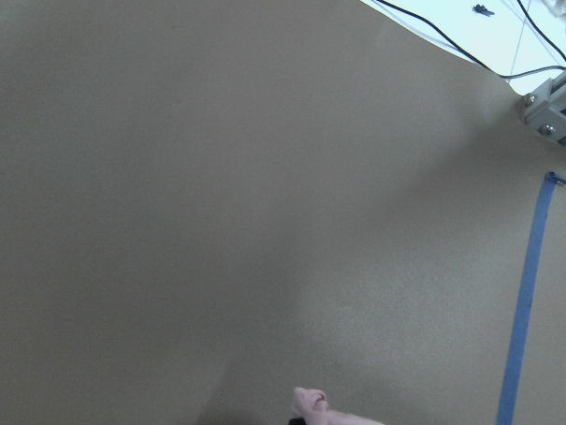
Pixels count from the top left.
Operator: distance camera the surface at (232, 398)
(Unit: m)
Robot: 0.201 m
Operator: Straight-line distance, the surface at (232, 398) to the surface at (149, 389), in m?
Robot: 0.037 m
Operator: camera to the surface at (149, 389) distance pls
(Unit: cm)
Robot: 19.3 cm
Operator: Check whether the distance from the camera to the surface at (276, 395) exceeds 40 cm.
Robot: no
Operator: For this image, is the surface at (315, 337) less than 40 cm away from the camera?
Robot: yes
